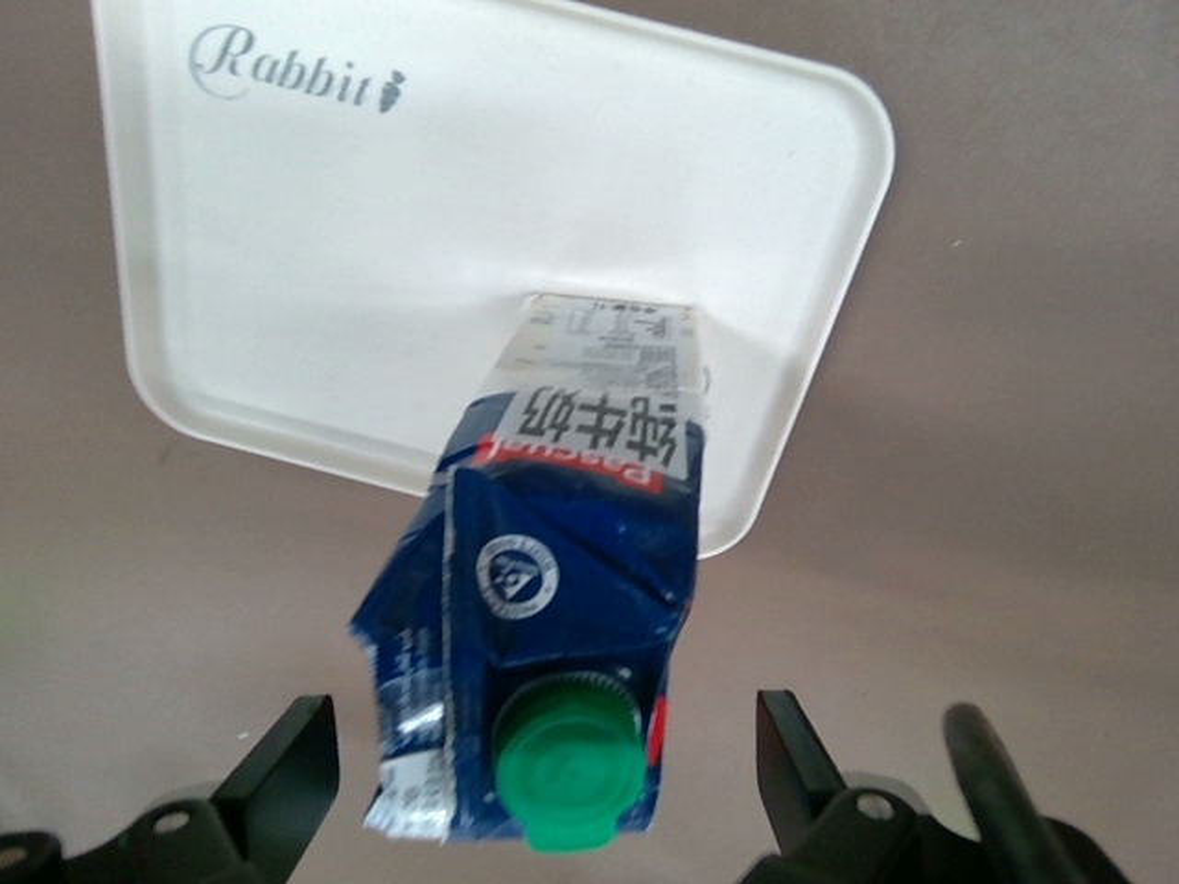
Does the milk at <562, 608> surpass 4cm in width? yep
In this picture, how far from the camera is the white tray at <332, 240>? 30.0cm
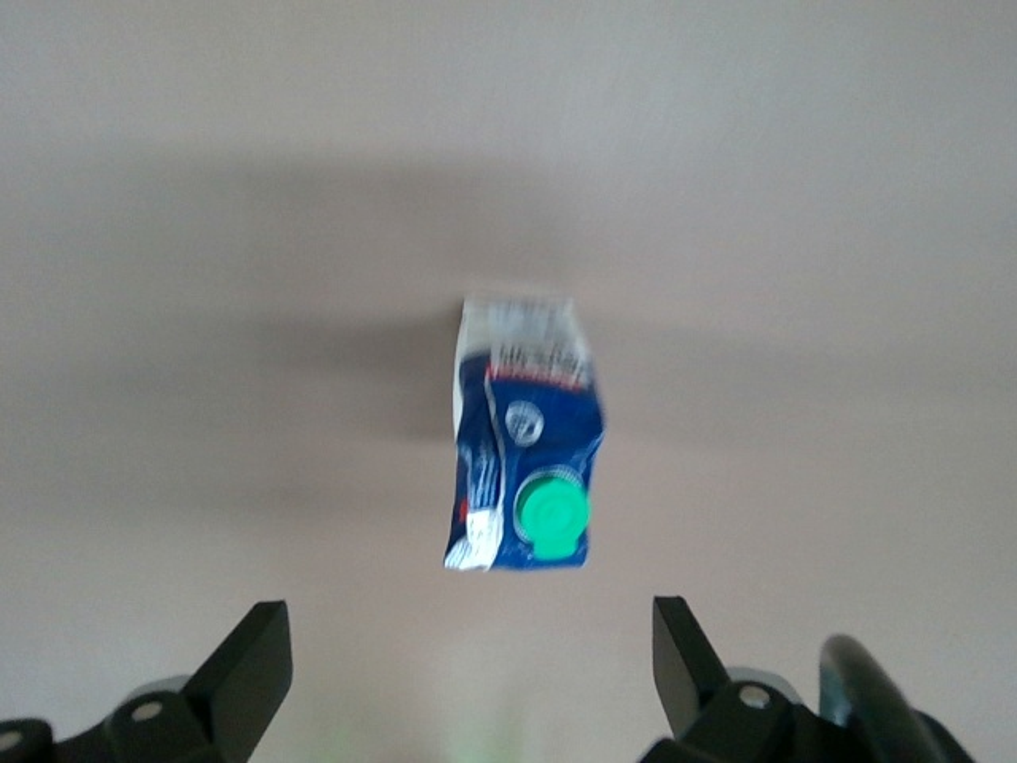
In this picture, how far from the camera is the milk at <525, 461>? 25.2cm
